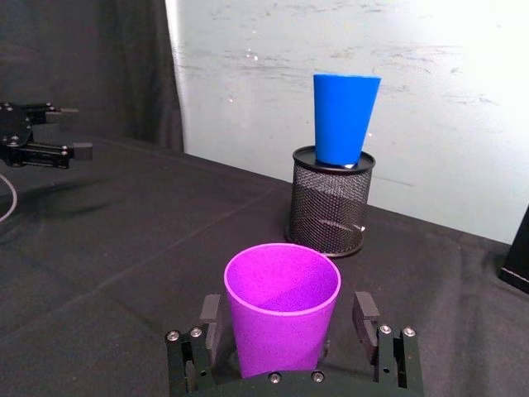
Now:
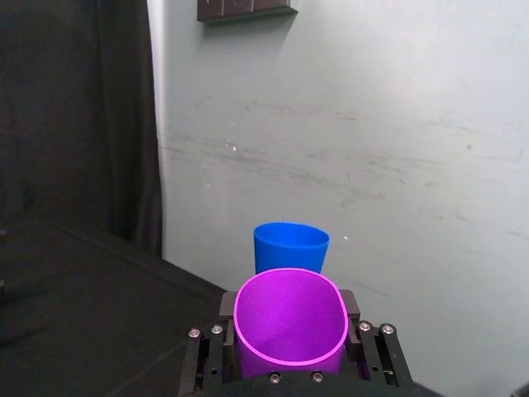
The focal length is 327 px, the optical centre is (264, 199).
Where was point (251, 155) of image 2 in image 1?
[273, 62]
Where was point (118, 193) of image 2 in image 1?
[142, 112]
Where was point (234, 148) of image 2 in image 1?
[255, 57]
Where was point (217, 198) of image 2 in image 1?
[240, 112]
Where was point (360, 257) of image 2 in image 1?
[384, 152]
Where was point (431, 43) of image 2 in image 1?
out of view
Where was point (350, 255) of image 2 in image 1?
[374, 151]
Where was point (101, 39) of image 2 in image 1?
out of view
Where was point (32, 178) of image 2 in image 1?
[63, 96]
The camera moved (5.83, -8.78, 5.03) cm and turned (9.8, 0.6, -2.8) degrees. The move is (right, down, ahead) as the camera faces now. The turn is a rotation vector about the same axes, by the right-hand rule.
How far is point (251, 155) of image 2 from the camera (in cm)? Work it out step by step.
In image 1: (273, 62)
Lens distortion: small
Without the rotation = (273, 62) rotated by (-9.8, -0.6, 2.8) degrees = (274, 124)
Shift in y = 124 - 155 = -31 px
Pixels from centre = 124 - 199 = -75 px
Depth = (focal length · move down - pixels from centre · move ahead) / shift = (327 · (-8.78) - (-75) · 5.03) / (-31) = (-2871.06 - (-377.25)) / (-31) = -2493.81 / (-31) = 80.4 cm
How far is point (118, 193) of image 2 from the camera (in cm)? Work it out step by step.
In image 1: (142, 112)
Lens distortion: small
Without the rotation = (142, 112) rotated by (-9.8, -0.6, 2.8) degrees = (145, 164)
Shift in y = 164 - 193 = -29 px
Pixels from centre = 164 - 199 = -35 px
Depth = (focal length · move down - pixels from centre · move ahead) / shift = (327 · (-8.78) - (-35) · 5.03) / (-29) = (-2871.06 - (-176.05)) / (-29) = -2695.01 / (-29) = 92.9 cm
